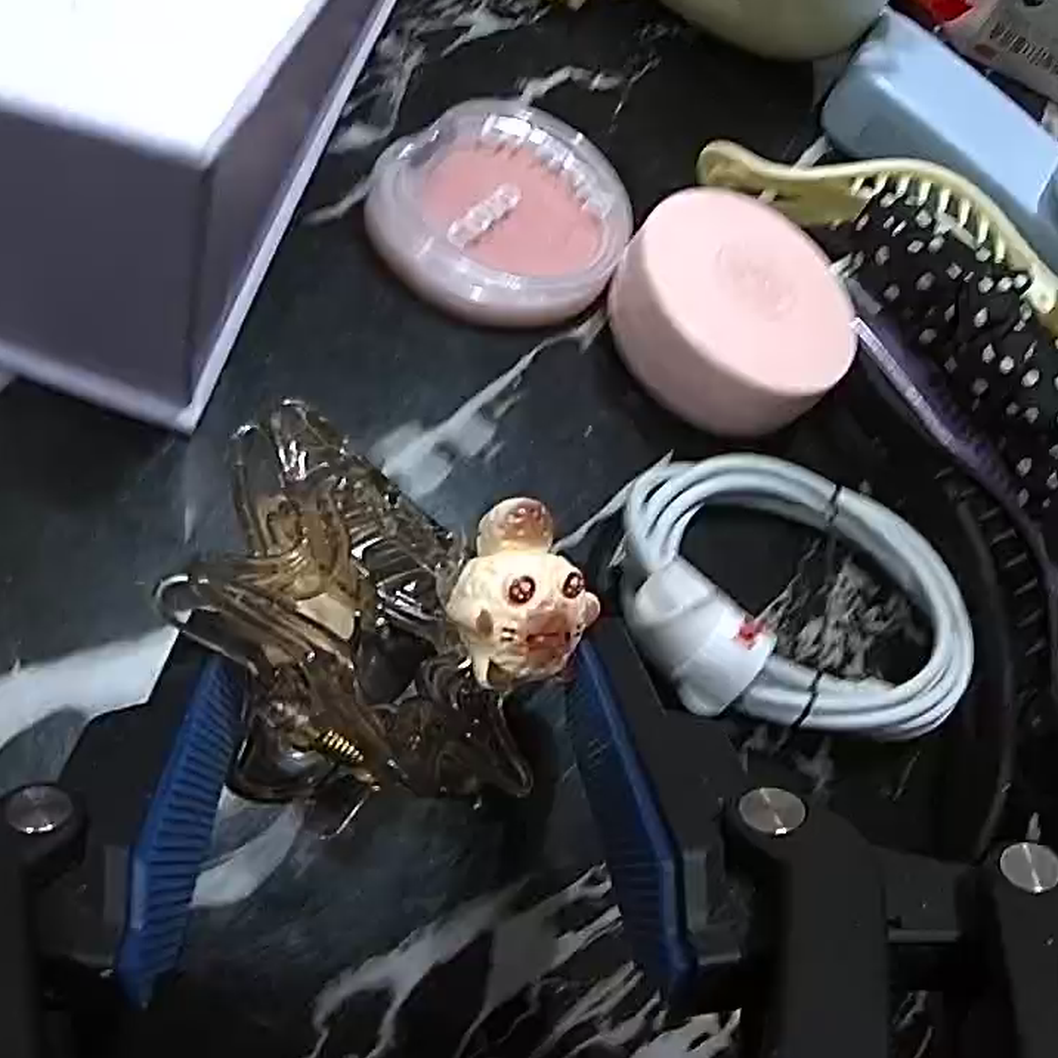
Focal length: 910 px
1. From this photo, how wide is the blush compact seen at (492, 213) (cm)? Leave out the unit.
5.2
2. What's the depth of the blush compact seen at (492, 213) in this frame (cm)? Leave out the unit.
17.7
